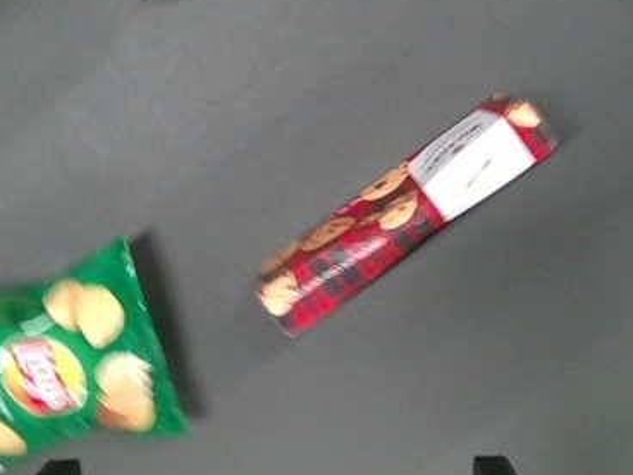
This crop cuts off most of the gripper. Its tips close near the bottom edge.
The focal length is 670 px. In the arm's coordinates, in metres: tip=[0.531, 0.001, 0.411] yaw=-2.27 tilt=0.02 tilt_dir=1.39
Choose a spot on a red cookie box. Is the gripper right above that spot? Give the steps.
Red cookie box: pixel (406, 217)
Where the gripper would land: (314, 220)
Gap right in the picture ≈ 0.074 m
Gap up in the picture ≈ 0.009 m
Picture right, in the arm's axes = (cos(yaw), sin(yaw)) = (cos(-2.27), sin(-2.27)) = (-0.644, -0.765)
Picture up, in the arm's axes = (-sin(yaw), cos(yaw)) = (0.765, -0.644)
Move = gap right × picture right + gap up × picture up = 0.074 × (-0.644, -0.765) + 0.009 × (0.765, -0.644) = (-0.041, -0.062) m
Target = tip + move = (0.531, 0.001) + (-0.041, -0.062) = (0.490, -0.061) m
Distance to move = √((-0.041)² + (-0.062)²) = 0.074 m
Lined up (within 0.02 m)? 0.074 ≥ 0.02, so no
